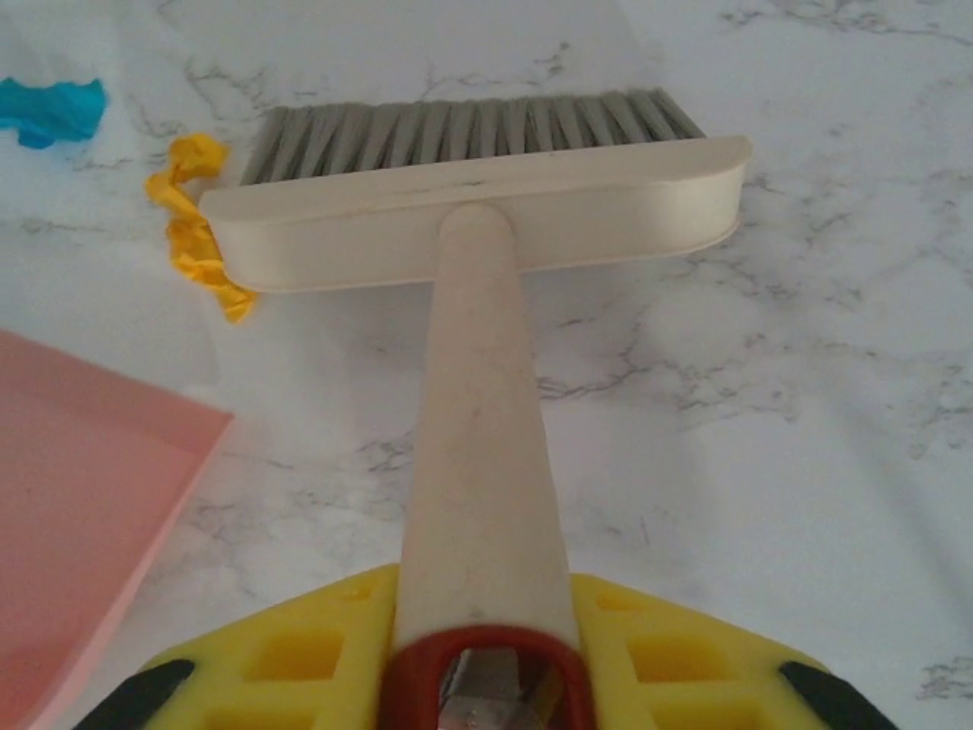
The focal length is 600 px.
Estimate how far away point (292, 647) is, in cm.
7.3
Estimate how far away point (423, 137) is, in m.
0.20
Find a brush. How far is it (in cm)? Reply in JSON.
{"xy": [475, 206], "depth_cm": 15.6}
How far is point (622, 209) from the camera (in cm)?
15.9
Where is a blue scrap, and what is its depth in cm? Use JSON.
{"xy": [46, 111], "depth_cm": 22.3}
